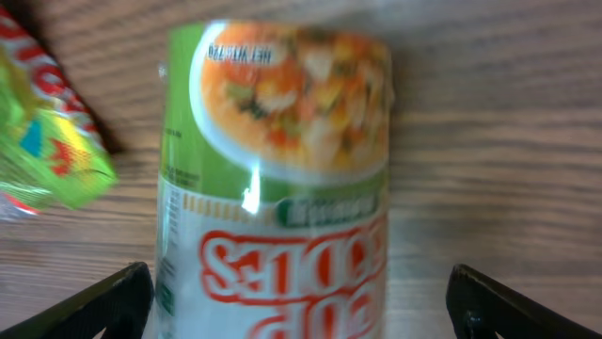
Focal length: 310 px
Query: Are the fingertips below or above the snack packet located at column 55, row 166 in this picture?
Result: Below.
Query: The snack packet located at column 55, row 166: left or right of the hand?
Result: Left.
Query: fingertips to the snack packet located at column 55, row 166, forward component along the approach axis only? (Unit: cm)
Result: 6.2cm.
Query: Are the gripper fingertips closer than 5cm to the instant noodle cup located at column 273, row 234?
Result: Yes.
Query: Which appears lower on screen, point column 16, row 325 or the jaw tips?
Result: Point column 16, row 325.
